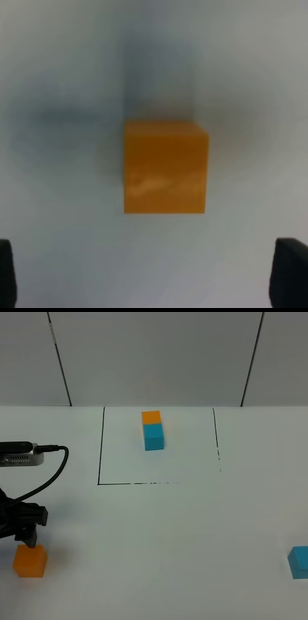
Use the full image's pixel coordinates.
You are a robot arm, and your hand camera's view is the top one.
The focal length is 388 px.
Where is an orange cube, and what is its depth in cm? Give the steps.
Position in the image: (165, 167)
Opposite edges: (123, 167), (207, 167)
Span in the image = 207 - 123 = 84 px
Physical span ~ 4.0 cm
Depth = focal length * physical span / span in the image = 388 * 4.0 / 84 = 18.5 cm
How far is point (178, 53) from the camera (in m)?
0.210
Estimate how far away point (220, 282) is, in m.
0.240
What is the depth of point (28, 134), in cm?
21.4
